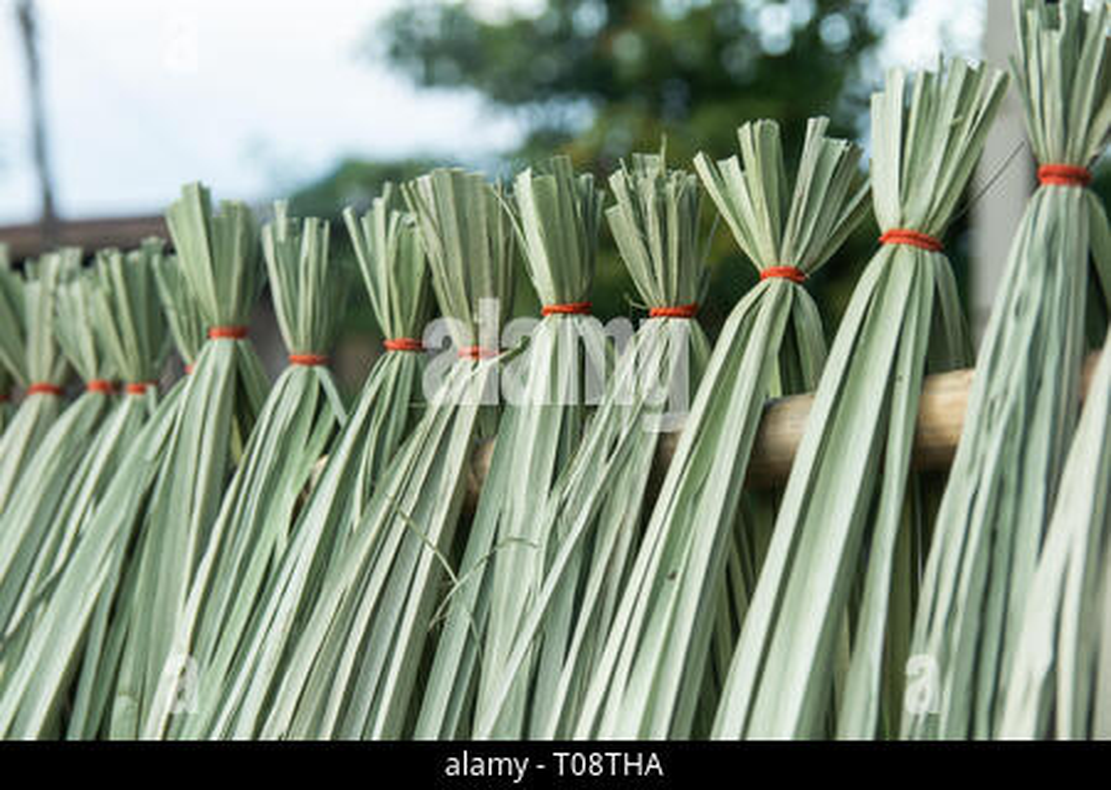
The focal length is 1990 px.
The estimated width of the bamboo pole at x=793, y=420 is 7 centimetres.
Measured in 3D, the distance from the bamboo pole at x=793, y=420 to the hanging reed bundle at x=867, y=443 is 10 centimetres.
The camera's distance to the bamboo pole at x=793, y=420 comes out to 169 centimetres.
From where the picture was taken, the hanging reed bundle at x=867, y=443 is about 160 centimetres away.
